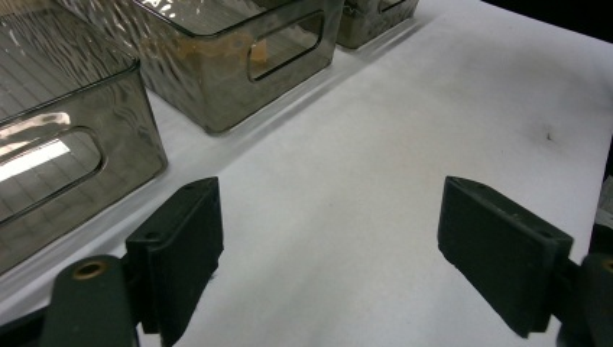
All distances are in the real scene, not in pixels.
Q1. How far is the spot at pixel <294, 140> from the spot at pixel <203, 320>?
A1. roughly 13.4 cm

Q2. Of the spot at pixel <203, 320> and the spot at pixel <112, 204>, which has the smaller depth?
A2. The spot at pixel <203, 320> is closer to the camera.

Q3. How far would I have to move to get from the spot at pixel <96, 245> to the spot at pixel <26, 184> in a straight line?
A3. ~6.1 cm

